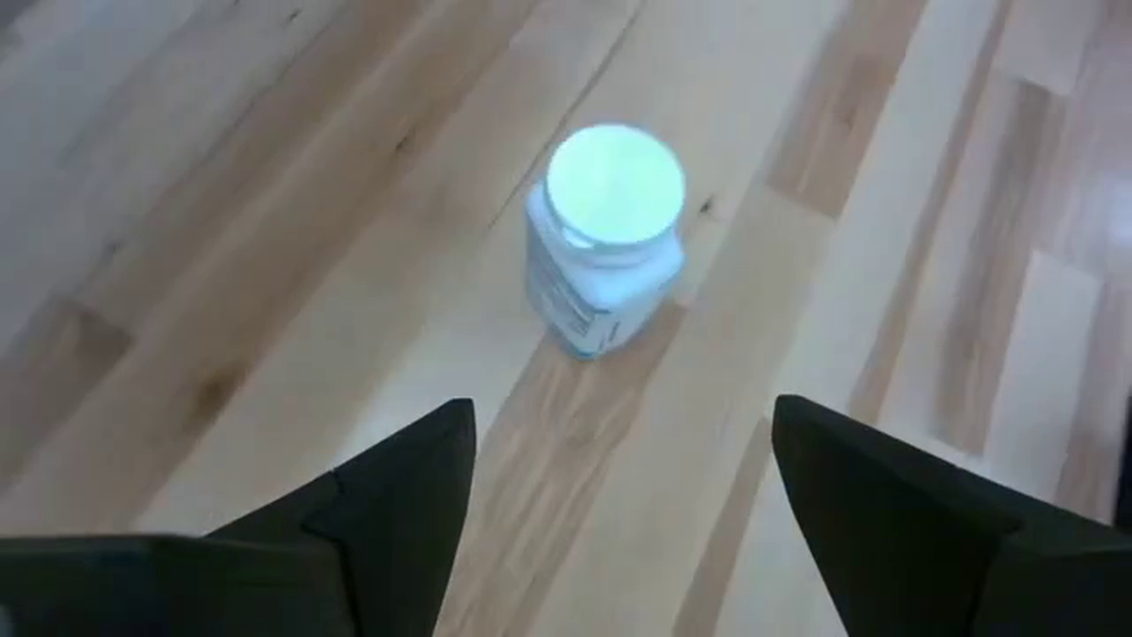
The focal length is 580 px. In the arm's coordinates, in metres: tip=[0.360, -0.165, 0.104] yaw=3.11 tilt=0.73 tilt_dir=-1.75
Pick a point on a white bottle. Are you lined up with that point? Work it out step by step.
White bottle: at (607, 200)
Spot straight below the gripper: (561, 484)
Error right in the image: about 0.004 m
Error up in the image: about 0.069 m
Image right, in the arm's axes = (cos(yaw), sin(yaw)) = (cos(3.11), sin(3.11)) = (-1.000, 0.032)
Image up, in the arm's axes = (-sin(yaw), cos(yaw)) = (-0.032, -1.000)
Move = error right * image right + error up * image up = 0.004 * (-1.000, 0.032) + 0.069 * (-0.032, -1.000) = (-0.006, -0.069) m
Target = tip + move = (0.360, -0.165) + (-0.006, -0.069) = (0.354, -0.234) m
Distance to move = sqrt((-0.006)^2 + (-0.069)^2) = 0.069 m
Lined up (within 0.02 m)? 0.069 >= 0.02, so no
